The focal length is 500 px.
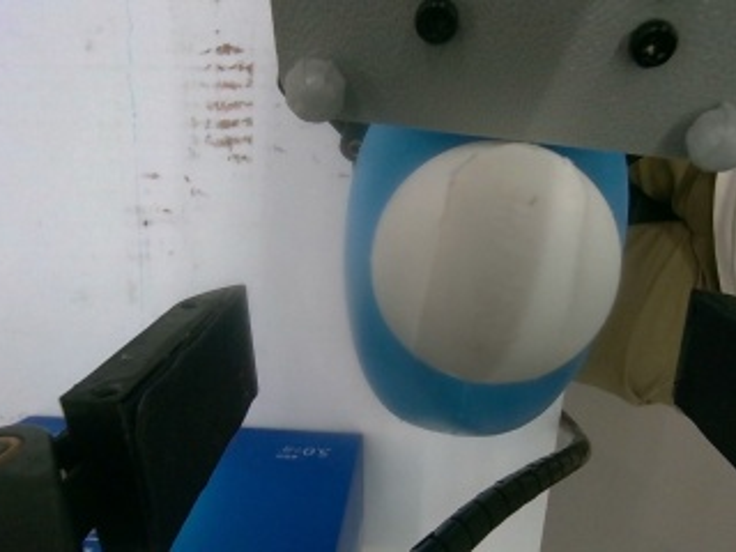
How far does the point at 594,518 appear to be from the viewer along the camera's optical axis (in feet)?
3.52

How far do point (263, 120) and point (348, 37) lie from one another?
26.4cm

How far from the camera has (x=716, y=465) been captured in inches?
40.22

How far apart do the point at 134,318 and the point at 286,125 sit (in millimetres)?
170

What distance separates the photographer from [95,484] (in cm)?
6.7

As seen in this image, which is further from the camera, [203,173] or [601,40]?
[203,173]

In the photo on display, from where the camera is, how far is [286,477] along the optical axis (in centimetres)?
31.1

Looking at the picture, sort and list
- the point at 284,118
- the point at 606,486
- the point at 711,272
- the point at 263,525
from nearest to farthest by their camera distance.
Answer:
the point at 263,525
the point at 284,118
the point at 711,272
the point at 606,486

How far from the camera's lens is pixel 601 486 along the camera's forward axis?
1058mm

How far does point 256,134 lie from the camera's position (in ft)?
1.07

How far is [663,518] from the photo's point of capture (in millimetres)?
1057

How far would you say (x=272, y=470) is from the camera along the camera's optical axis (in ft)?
1.04

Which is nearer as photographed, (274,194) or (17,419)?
(274,194)

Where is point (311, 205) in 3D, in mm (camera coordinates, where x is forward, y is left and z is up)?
(333, 36, 46)

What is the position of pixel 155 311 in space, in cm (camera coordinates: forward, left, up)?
(35.8, 14.5, -2.5)

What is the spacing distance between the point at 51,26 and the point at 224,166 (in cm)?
13.3

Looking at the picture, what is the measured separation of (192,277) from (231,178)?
0.07 meters

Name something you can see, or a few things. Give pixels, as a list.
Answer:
- white cap [495,261]
